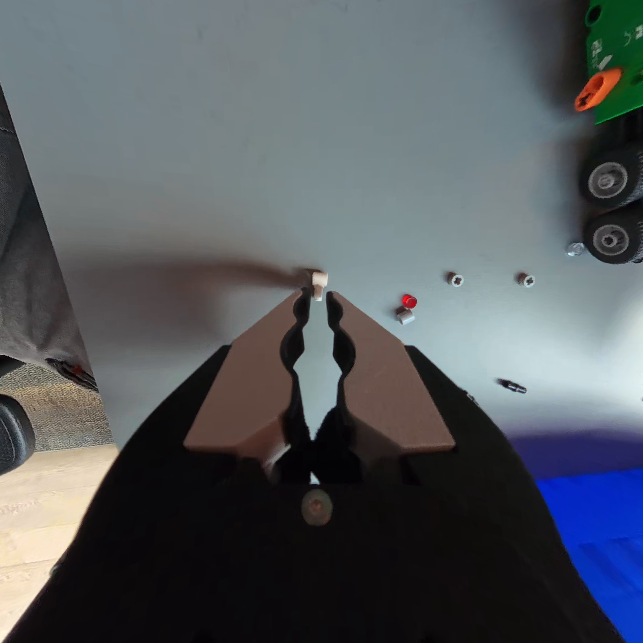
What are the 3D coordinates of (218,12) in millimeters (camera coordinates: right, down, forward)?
(-46, -137, 120)

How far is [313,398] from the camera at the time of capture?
177mm

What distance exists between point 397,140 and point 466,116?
0.127 ft

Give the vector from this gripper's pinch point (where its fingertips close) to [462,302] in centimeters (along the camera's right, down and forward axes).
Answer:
(9.0, 0.3, 1.8)

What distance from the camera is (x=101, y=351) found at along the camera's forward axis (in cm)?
15.4

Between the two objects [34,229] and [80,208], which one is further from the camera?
[34,229]

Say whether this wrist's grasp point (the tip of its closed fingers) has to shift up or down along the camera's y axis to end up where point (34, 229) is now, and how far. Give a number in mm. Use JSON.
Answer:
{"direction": "up", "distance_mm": 67}

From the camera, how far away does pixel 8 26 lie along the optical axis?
0.114 meters

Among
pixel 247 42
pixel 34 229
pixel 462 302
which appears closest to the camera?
pixel 247 42

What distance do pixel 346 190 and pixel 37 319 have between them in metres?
0.309

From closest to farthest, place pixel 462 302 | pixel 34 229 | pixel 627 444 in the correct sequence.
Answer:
1. pixel 462 302
2. pixel 627 444
3. pixel 34 229

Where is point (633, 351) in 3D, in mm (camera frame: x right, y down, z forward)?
(223, 22, 193)

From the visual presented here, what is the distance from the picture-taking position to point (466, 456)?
0.062 meters

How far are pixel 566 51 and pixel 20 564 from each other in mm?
1947

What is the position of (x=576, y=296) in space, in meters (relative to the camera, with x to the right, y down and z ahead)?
(0.167, -0.016, 0.177)

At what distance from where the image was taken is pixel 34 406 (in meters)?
0.905

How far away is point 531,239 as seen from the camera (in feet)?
0.536

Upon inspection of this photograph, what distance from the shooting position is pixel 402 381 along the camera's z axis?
8.1cm

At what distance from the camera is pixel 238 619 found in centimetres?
3.8

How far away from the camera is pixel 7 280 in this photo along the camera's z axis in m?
0.245

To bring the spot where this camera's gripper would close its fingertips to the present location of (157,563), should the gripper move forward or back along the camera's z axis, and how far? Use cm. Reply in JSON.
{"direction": "back", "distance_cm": 10.9}

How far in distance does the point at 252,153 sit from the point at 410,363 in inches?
4.99

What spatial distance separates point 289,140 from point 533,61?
0.131 m

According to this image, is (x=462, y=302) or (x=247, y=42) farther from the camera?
(x=462, y=302)

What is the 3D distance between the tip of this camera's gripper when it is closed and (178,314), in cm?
8.2

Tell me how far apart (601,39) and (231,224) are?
192 mm

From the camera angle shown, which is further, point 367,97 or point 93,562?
point 367,97
